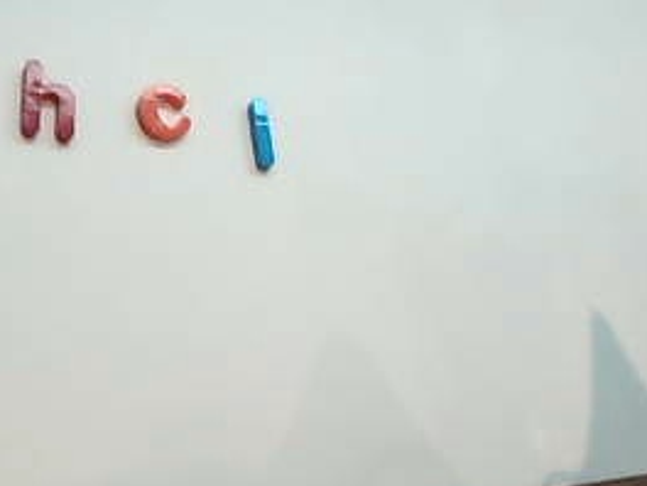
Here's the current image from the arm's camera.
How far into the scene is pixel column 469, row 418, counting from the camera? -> 49.6 cm
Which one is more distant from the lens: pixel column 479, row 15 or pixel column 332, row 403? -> Pixel column 479, row 15
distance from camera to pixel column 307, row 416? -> 46.1 cm
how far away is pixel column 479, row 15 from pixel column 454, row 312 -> 15.9 cm
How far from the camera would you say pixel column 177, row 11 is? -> 49.5 cm
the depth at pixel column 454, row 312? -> 51.0 cm
